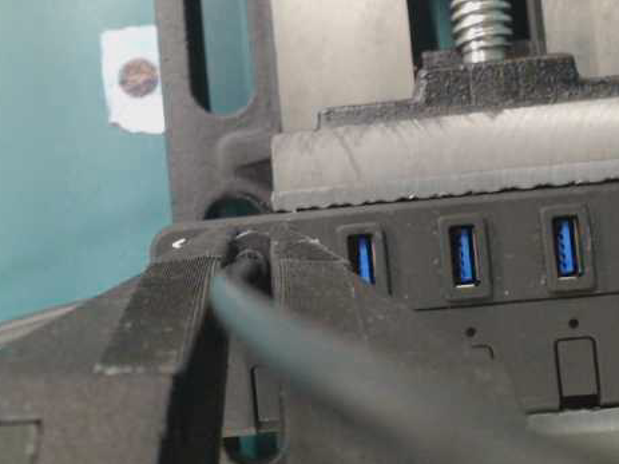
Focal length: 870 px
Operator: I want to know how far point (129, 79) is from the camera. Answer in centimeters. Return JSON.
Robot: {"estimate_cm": 23.8}
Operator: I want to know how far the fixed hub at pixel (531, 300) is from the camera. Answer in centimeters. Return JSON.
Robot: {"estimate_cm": 17.9}
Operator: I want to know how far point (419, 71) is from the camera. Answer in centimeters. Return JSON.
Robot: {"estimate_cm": 19.1}
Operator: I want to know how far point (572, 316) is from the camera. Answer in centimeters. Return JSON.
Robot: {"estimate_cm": 17.8}
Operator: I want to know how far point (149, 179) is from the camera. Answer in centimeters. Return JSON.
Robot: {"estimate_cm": 23.8}
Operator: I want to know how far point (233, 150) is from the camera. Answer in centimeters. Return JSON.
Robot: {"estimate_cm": 22.4}
